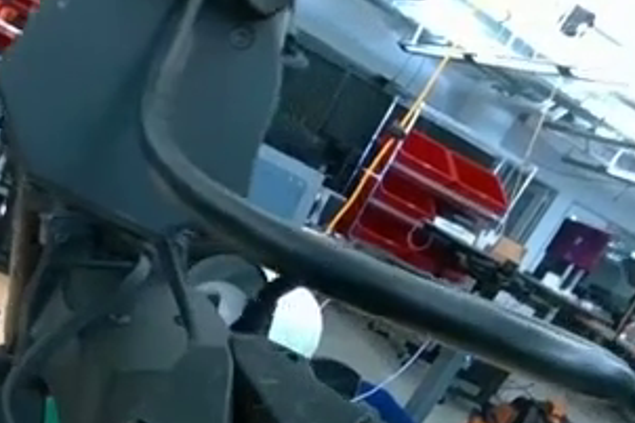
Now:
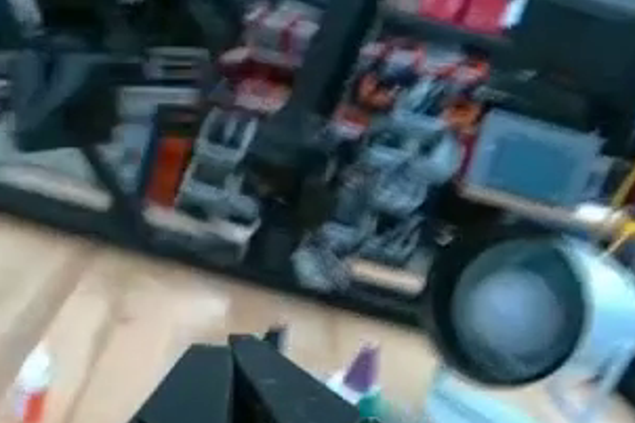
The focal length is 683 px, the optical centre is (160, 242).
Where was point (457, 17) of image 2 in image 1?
hidden
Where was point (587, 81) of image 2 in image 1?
[324, 121]
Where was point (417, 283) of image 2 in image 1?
hidden
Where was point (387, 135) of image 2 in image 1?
hidden
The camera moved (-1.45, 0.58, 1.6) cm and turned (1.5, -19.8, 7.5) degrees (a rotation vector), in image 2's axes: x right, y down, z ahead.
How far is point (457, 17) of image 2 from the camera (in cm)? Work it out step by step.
Match in image 1: hidden, so can't triangulate
Depth ≈ 205.2 cm
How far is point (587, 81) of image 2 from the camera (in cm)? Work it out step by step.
Match in image 1: (324, 121)
Lens distortion: small
With the camera's turn undone = (324, 121) rotated by (-1.5, 19.8, -7.5) degrees = (586, 81)
Shift in x = 586 - 587 = -1 px, too small to triangulate
Depth ≈ 386.4 cm
